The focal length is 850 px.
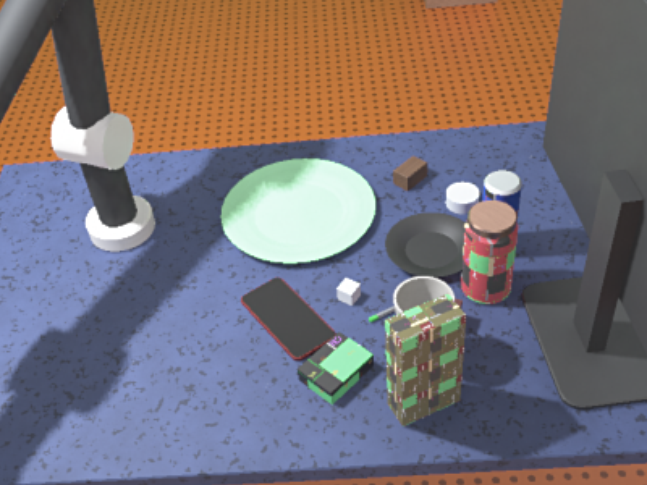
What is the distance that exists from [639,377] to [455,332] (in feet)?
0.929

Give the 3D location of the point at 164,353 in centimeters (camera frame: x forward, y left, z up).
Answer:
(121.6, 23.2, -16.1)

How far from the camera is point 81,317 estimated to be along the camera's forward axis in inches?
50.28

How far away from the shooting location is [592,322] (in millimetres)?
1114

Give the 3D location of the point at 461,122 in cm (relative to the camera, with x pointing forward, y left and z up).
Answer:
(284.2, -45.8, 40.1)

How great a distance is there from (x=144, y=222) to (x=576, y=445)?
29.06 inches

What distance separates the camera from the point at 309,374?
3.735ft

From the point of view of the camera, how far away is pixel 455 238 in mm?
1335

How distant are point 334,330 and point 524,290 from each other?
28.4cm

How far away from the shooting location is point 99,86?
3.987ft

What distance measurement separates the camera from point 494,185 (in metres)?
1.225

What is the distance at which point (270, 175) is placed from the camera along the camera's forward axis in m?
1.470

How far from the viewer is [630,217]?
98.5 centimetres

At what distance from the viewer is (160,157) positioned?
1.550m

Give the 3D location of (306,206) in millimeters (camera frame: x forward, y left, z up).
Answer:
(1418, 29, 61)
